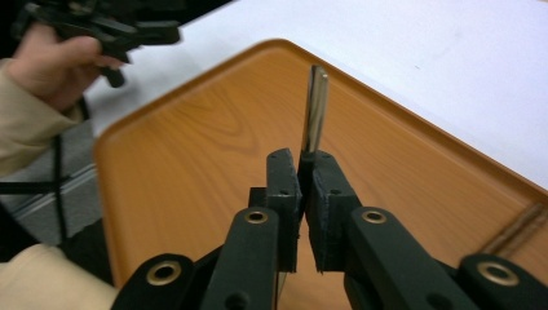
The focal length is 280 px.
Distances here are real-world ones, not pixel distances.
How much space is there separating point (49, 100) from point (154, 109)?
0.124 meters

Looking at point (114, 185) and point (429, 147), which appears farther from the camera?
point (114, 185)

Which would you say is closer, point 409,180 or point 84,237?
point 409,180

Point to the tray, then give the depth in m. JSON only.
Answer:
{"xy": [195, 147], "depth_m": 0.286}

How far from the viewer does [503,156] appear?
206mm

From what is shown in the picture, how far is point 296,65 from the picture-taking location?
1.101ft

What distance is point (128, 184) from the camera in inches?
10.87

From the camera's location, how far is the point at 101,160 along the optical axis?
1.001 ft

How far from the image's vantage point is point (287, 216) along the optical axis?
79 mm

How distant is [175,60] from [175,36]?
0.358ft

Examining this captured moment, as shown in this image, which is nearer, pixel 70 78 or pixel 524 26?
pixel 524 26

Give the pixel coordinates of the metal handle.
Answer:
(317, 109)

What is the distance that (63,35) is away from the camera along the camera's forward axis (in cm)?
29.8

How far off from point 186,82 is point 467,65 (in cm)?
30.9

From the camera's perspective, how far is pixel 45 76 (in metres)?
0.307

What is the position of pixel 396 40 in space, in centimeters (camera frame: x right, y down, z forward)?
(14.4, -13.4, 32.5)

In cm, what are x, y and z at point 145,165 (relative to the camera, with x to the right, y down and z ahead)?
(-13.1, 1.1, 28.7)

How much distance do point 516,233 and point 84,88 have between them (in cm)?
45.8

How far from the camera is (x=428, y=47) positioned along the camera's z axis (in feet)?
1.001
